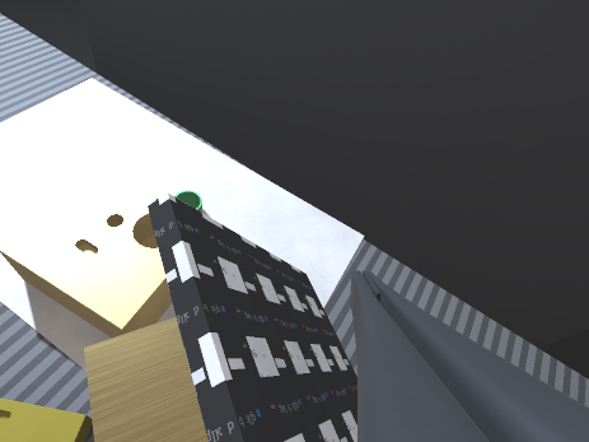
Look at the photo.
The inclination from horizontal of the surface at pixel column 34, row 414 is 0 deg.
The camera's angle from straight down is 37 deg.
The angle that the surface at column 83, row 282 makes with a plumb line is 90 deg.
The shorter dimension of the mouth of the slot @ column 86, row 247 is 1 cm.
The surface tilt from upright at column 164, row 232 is 54 deg.
